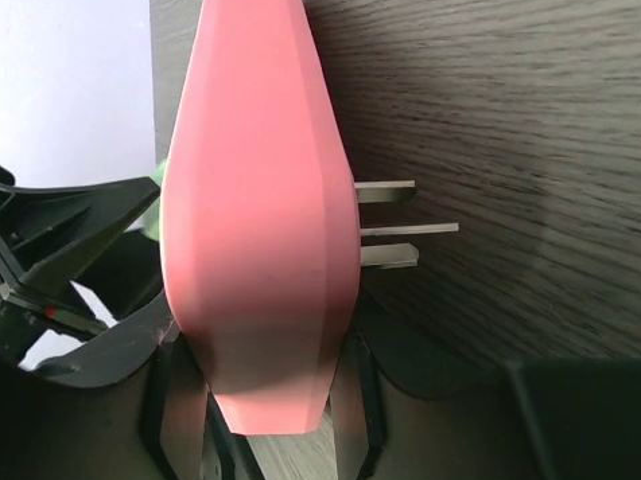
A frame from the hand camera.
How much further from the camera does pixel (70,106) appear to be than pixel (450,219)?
Pixel (70,106) is 18 in farther back.

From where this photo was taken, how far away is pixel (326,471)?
It's about 8 in away.

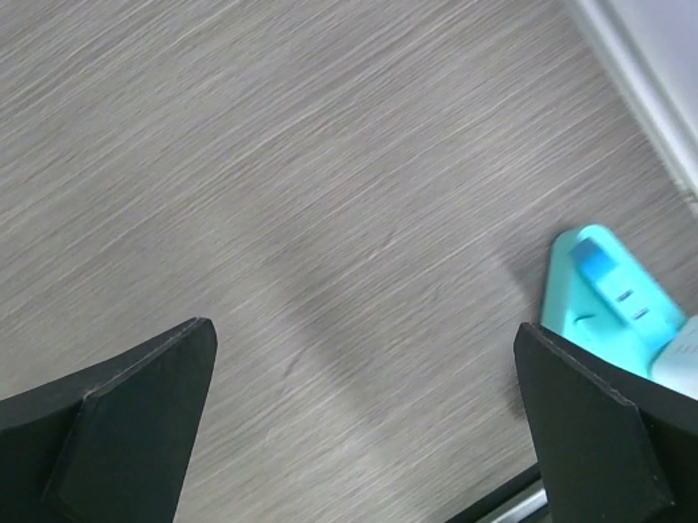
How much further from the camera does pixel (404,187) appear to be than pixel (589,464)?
Pixel (404,187) is 10 in farther back.

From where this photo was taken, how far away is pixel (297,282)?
It's about 14 in away.

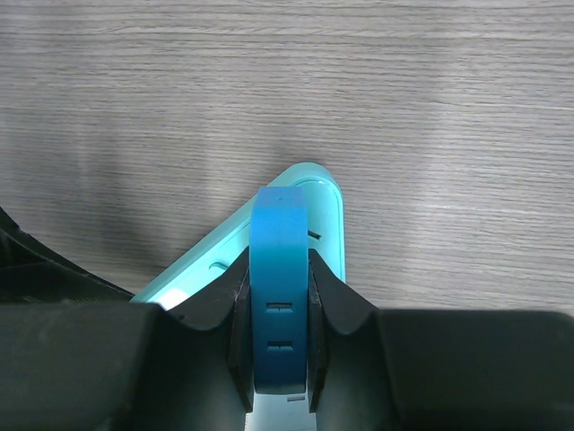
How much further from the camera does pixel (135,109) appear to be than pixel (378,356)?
Pixel (135,109) is 6 in farther back.

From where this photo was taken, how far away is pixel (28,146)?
It's about 8 in away.

